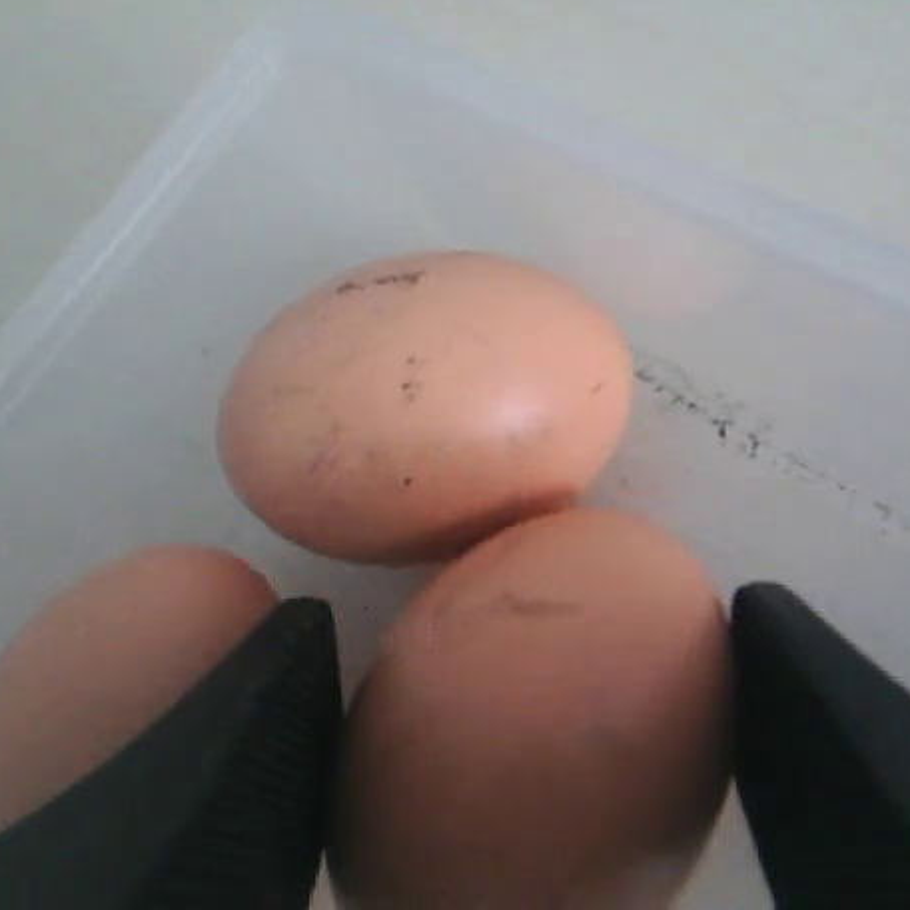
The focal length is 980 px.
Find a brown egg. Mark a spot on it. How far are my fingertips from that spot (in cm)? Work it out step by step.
Where the fingertips would meet: at (530, 670), depth ≈ 12.0 cm
Brown egg: at (434, 400), depth ≈ 11.4 cm
Forward = object depth − fingertip depth = 11.4 − 12.0 = -0.6 cm
Right of the fingertips ≈ -1.1 cm
Down from the fingertips ≈ -3.3 cm
Distance = √(forward² + right² + down²) = √((-0.6)² + (-1.1)² + (-3.3)²) = 3.5 cm
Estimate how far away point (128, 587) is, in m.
0.123
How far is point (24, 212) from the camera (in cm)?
21.6
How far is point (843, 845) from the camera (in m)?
0.083
